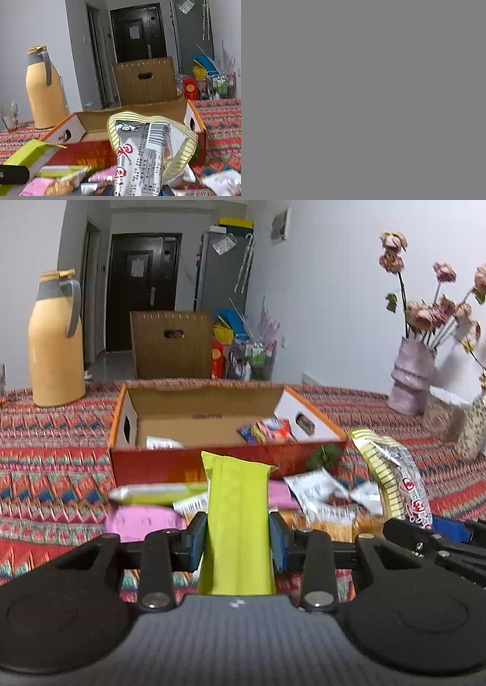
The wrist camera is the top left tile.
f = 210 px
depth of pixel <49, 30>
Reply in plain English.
The estimated depth of pixel <49, 30> from the camera is 114.7 inches.
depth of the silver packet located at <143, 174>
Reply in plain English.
The estimated depth of the silver packet located at <143, 174> from the camera is 4.9 inches.
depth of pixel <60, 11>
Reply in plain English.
The estimated depth of pixel <60, 11> from the camera is 111.0 inches.
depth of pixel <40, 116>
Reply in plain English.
The estimated depth of pixel <40, 116> from the camera is 29.5 inches.
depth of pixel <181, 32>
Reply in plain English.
The estimated depth of pixel <181, 32> from the camera is 116.8 inches.
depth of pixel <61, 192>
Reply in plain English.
The estimated depth of pixel <61, 192> from the camera is 10.2 inches.
